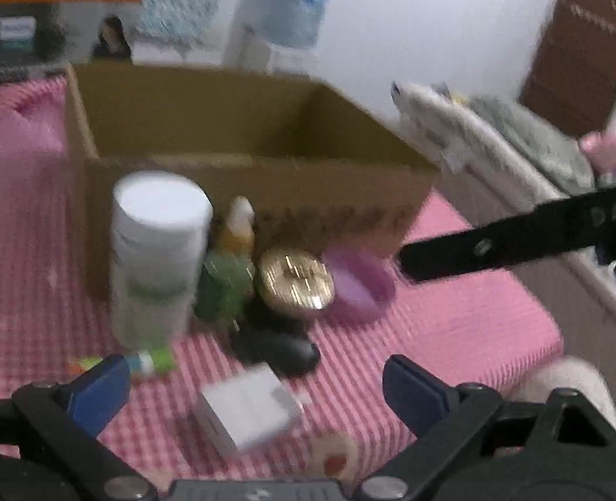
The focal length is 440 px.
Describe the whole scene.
A group of small items, including a white container, a small green bottle and a purple round object, sits on a pink checked cloth. An open brown cardboard box stands behind them. Dark gripper parts show at the edges of the view, and the background is a blurry room.
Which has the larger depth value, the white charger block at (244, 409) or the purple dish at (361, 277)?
It's the purple dish.
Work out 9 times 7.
63
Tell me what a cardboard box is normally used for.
It is normally used for storing, packing or shipping things.
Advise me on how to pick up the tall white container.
Grip it gently around its sides and keep it upright as you lift.
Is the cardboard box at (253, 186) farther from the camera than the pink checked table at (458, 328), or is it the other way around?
The pink checked table is further away.
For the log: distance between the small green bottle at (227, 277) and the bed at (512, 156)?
Somewhere around 71 cm.
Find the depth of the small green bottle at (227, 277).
It's about 28 cm away.
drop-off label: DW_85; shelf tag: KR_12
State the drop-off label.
DW_85
